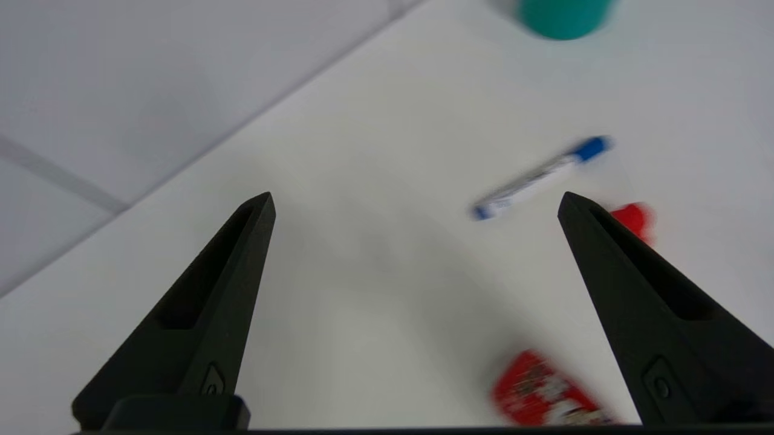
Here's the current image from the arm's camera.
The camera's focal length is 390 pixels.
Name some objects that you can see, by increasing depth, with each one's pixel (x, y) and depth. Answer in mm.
1. red object: [530, 392]; 288 mm
2. red object: [638, 217]; 322 mm
3. blue and white marker: [559, 168]; 369 mm

